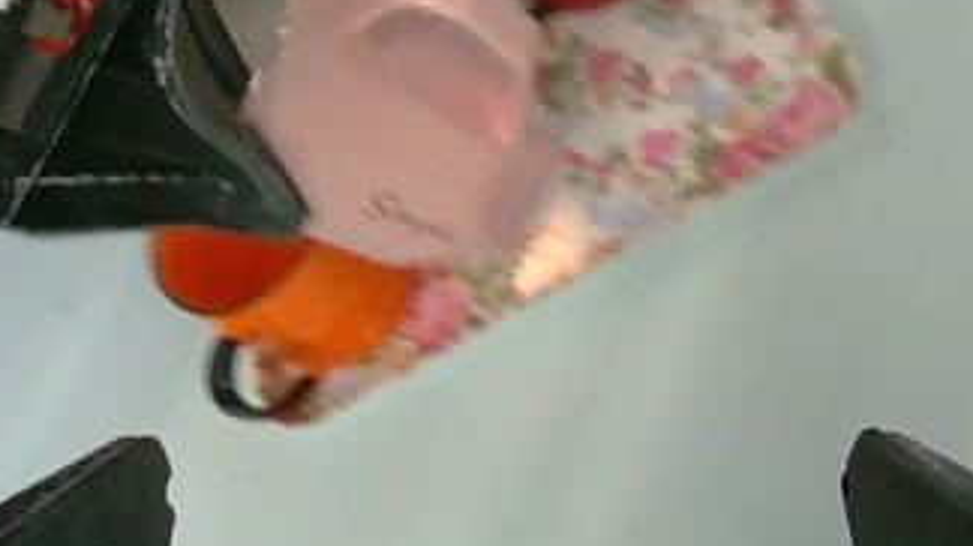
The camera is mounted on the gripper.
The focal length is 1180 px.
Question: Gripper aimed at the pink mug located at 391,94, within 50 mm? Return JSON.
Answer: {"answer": false}

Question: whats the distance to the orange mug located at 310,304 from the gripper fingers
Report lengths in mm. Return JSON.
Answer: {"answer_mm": 337}

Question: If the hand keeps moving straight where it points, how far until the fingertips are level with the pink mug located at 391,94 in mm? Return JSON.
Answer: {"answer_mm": 163}

